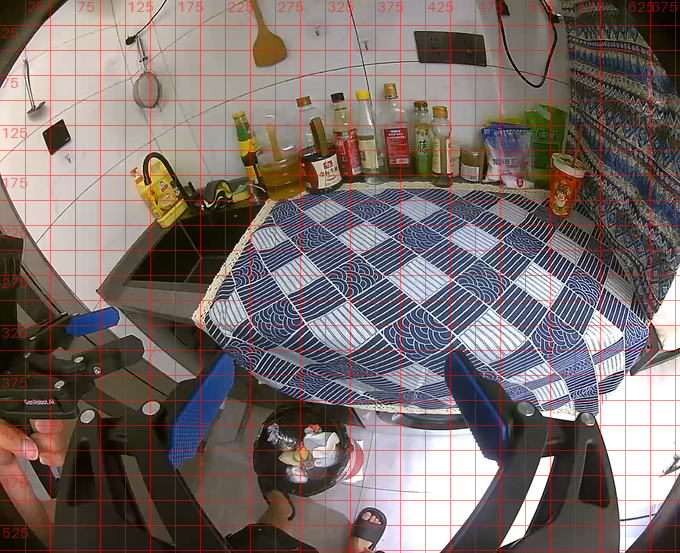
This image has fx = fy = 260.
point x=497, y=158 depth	49.9 centimetres.
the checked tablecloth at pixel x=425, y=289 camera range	37.8 centimetres.
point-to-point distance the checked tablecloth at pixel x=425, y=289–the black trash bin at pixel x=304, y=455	52.0 centimetres.
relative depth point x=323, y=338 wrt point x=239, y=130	-24.2 centimetres.
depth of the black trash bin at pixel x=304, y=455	56.2 centimetres.
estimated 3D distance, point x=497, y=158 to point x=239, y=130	68.9 centimetres.
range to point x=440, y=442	89.1 centimetres.
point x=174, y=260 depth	80.1 centimetres.
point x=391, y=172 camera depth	62.5 centimetres.
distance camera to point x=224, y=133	67.4 centimetres.
